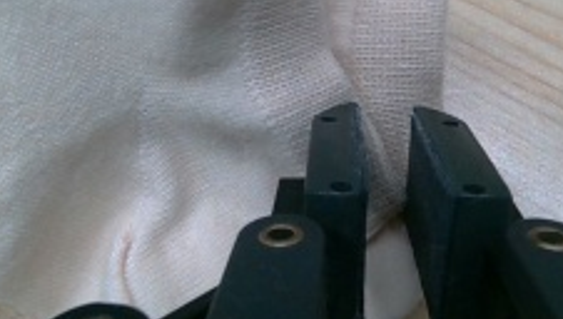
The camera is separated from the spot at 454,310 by 7 centimeters.
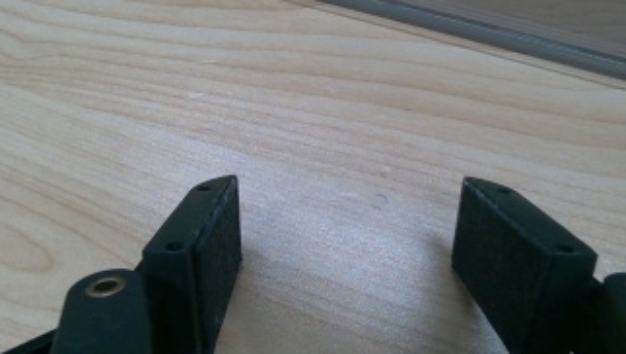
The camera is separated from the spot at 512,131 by 13 centimeters.
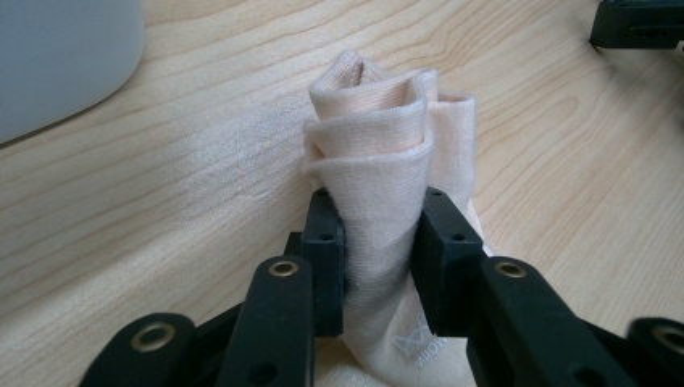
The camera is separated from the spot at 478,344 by 7 centimeters.
